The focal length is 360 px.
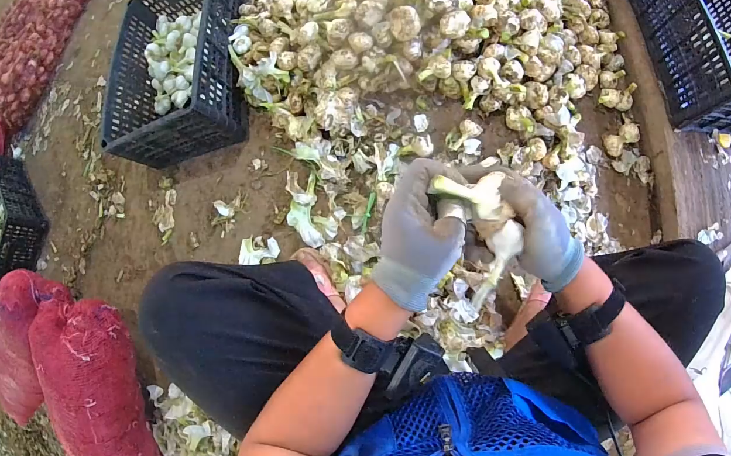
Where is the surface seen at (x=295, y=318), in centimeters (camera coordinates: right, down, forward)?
(-8.7, 10.9, 42.0)

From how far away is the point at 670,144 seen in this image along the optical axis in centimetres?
56.9

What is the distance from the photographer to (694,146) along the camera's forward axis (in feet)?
1.85

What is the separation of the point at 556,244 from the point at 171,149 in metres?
0.81

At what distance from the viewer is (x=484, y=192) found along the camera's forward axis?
0.29 metres

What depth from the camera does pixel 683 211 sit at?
55.8cm

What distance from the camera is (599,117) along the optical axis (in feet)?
2.28

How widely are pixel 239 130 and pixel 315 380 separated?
62.4cm

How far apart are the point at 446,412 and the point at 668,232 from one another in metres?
0.67

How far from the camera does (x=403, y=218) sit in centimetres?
29.5

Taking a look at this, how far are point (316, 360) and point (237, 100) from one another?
667mm

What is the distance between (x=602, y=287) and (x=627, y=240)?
54.6 centimetres

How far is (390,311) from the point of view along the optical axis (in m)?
0.31

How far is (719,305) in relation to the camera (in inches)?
10.09

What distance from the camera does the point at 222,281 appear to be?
0.36 m

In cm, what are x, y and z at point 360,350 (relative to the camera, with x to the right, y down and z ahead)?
(-0.7, 10.7, 30.3)

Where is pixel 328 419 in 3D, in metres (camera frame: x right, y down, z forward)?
(-0.042, 0.181, 0.308)

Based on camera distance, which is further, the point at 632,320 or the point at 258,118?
the point at 258,118

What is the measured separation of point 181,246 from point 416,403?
0.70 metres
